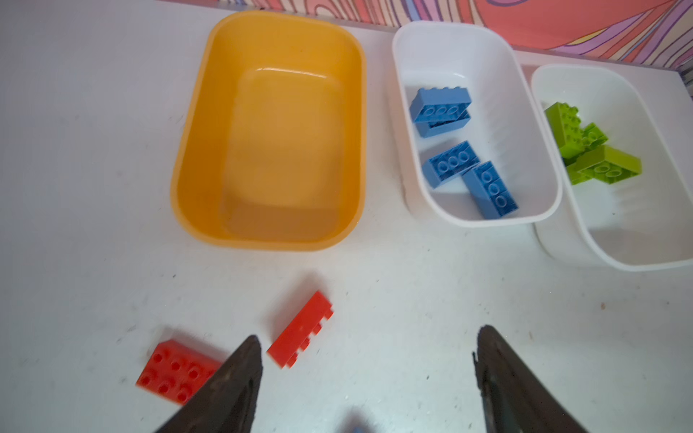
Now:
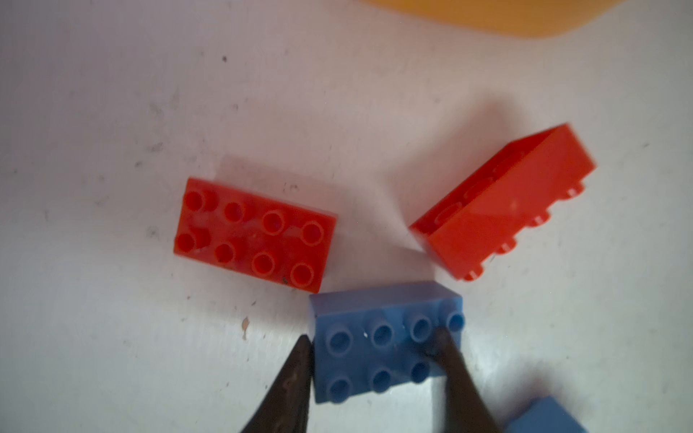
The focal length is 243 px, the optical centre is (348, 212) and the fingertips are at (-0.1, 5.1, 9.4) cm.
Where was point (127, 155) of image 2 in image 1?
[114, 336]
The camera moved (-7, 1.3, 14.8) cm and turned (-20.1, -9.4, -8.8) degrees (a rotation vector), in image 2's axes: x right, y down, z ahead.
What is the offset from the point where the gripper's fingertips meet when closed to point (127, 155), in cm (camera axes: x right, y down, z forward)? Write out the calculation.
In image 1: (114, 336)
Lens distortion: small
Corrected for the turn = (114, 336) rotated by (20.1, 9.4, 8.8) degrees = (188, 207)
Disparity in x = 188 - 127 = 61 px
Pixels from centre = 188 - 348 = -160 px
Depth = (focal length * move right - pixels from centre * move ahead) / disparity = (243 * (-7) - (-160) * 14.8) / 61 = (-1701 - (-2368)) / 61 = 667 / 61 = 10.9 cm
Right of the camera ~ -9.9 cm
Down from the camera ~ -2.4 cm
From the fingertips = (right, down, depth) - fingertips = (-9.9, -2.4, 10.9) - (-0.1, 5.1, 9.4) = (-9.8, -7.5, 1.5) cm
Would the fingertips close on that exact spot? no
